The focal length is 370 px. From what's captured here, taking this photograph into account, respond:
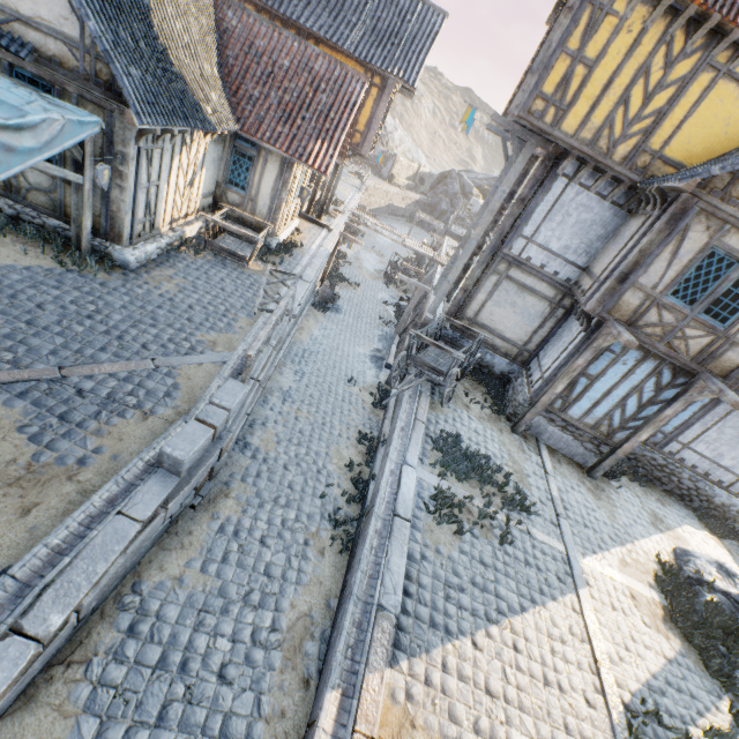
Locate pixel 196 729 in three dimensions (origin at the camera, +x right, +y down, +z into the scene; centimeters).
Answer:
(-191, 399, 409)

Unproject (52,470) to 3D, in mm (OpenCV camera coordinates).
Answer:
(-4343, 1384, 5062)

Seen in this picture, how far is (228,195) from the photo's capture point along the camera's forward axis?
13203 millimetres

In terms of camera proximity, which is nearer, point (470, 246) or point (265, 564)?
point (265, 564)

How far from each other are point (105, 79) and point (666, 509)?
18.5 meters

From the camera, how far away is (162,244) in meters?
10.4

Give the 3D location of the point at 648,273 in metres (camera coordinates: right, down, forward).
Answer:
(6.60, -2.28, 8.75)

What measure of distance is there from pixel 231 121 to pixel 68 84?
4651 mm

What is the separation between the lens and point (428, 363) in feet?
35.1

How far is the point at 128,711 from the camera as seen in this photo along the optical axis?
3982 millimetres

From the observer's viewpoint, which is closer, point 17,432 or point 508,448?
point 17,432

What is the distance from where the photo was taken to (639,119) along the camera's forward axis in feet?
28.9

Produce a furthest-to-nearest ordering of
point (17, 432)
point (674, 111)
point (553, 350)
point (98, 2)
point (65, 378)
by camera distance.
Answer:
1. point (553, 350)
2. point (674, 111)
3. point (98, 2)
4. point (65, 378)
5. point (17, 432)

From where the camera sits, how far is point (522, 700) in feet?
17.5

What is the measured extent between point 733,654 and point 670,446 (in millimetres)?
6103

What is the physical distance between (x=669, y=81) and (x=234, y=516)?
43.2 ft

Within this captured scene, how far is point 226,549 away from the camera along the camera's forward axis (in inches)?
237

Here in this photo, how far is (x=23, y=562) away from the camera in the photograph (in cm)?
413

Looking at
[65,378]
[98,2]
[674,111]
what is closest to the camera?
[65,378]

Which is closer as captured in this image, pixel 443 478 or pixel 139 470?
pixel 139 470

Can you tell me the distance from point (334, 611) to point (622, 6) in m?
13.4

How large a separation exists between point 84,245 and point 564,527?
13.1 meters

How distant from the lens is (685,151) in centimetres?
894
